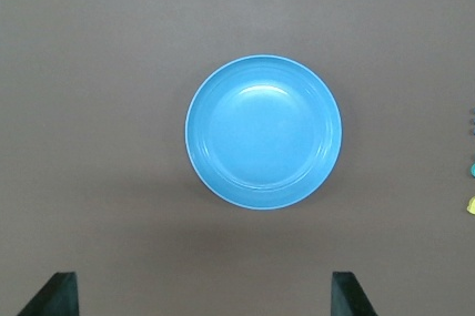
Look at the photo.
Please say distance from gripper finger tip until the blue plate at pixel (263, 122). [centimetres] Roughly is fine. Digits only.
40

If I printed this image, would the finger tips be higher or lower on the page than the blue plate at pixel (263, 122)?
lower

